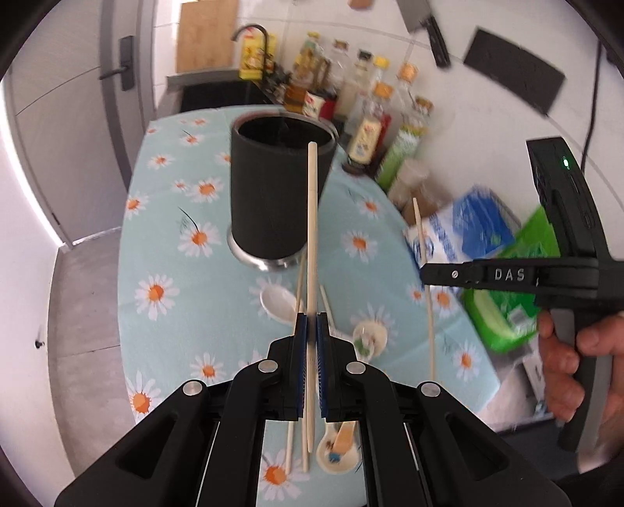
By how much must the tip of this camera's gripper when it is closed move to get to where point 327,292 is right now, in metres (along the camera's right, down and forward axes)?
(0.018, 0.005, 0.172)

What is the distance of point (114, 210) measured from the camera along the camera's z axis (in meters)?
1.099

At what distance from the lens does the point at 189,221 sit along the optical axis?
0.319 meters

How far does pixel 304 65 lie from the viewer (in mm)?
501

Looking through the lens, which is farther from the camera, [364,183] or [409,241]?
[364,183]

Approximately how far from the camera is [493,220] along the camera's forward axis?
0.906ft

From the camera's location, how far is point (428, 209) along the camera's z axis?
0.360m

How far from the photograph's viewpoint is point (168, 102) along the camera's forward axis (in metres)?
0.590

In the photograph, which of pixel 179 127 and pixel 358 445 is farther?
pixel 179 127

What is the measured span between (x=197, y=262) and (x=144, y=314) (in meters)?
0.098

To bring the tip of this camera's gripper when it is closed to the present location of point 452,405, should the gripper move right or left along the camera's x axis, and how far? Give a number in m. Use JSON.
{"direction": "right", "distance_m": 0.042}

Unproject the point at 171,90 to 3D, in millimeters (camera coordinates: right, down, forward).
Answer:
(-585, -701, 672)

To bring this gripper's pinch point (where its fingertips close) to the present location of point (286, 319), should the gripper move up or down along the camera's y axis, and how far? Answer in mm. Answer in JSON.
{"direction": "down", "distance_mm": 32}

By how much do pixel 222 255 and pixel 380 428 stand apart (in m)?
0.289

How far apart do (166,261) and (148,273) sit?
0.099 ft

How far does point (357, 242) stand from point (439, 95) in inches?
12.79

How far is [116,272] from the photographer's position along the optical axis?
3.532 feet

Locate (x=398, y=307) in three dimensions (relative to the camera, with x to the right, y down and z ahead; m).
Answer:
(0.117, 0.064, 0.311)

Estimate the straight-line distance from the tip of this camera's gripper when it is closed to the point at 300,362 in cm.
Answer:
4.9

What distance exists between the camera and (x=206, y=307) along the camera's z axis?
0.256 meters

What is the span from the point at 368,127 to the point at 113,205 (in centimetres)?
149.3

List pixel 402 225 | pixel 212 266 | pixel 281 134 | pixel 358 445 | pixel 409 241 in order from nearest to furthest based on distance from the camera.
1. pixel 358 445
2. pixel 281 134
3. pixel 212 266
4. pixel 409 241
5. pixel 402 225

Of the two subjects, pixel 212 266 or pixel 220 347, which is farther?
pixel 212 266

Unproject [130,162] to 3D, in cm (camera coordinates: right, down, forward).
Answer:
(-98.6, -52.7, 93.7)

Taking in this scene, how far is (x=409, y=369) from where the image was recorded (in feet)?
0.858

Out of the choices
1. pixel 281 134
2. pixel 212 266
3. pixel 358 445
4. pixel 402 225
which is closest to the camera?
pixel 358 445

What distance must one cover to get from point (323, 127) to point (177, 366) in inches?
11.84
